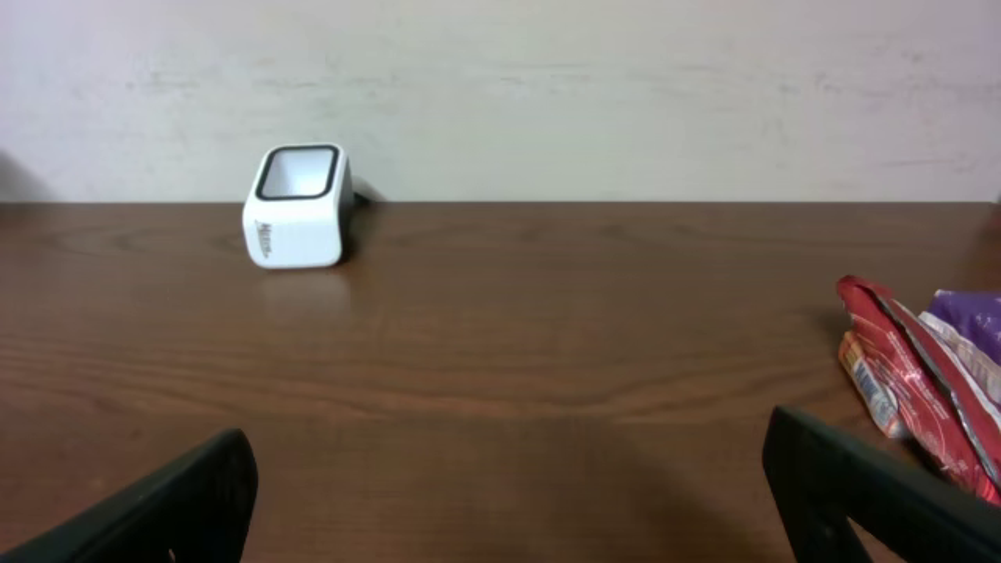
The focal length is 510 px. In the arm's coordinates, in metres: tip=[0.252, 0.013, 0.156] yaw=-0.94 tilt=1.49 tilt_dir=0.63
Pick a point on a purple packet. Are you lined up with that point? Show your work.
Purple packet: pixel (967, 310)
Going straight down, the gripper lands: below the image
Gap right in the image ≈ 0.302 m
Gap up in the image ≈ 0.210 m
Image right, in the arm's axes = (cos(yaw), sin(yaw)) = (cos(-0.94), sin(-0.94)) = (0.590, -0.808)
Image up, in the arm's axes = (-sin(yaw), cos(yaw)) = (0.808, 0.590)
Move = gap right × image right + gap up × image up = 0.302 × (0.590, -0.808) + 0.210 × (0.808, 0.590) = (0.348, -0.120) m
Target = tip + move = (0.252, 0.013) + (0.348, -0.120) = (0.600, -0.107) m
Distance to move = √(0.348² + (-0.120)²) = 0.368 m
Lined up (within 0.02 m)? 0.368 ≥ 0.02, so no
